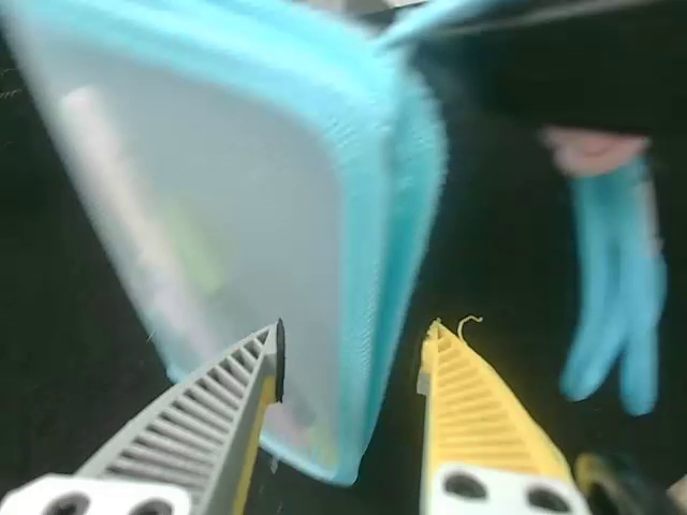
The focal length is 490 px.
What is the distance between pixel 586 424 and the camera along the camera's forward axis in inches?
10.52

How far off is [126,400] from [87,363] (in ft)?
0.13

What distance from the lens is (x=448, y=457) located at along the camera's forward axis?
88mm

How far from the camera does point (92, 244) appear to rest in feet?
1.18

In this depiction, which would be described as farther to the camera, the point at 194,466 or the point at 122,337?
the point at 122,337

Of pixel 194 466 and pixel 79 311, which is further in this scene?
pixel 79 311

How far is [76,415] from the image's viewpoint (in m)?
0.28

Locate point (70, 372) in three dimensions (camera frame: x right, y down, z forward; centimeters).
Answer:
(-15.9, 7.4, 29.7)

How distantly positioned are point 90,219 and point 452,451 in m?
0.36

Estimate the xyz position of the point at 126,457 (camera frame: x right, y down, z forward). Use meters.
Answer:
(-0.034, 0.034, 0.081)

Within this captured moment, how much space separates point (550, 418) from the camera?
270 mm

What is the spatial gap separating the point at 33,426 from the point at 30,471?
0.03 m

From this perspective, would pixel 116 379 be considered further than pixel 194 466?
Yes

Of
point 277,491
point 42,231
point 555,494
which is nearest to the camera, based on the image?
point 555,494

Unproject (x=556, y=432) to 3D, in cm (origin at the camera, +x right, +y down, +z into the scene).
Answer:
(12.2, 9.9, 26.6)

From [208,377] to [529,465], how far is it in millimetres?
65

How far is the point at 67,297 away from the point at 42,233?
69mm

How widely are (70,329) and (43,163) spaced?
0.18 m

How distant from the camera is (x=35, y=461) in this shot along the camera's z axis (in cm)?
26.6

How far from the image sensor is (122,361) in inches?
11.84

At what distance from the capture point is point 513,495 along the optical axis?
7.5cm

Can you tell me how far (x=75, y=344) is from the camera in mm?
309

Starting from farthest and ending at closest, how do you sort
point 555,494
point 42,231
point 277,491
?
point 42,231 > point 277,491 > point 555,494
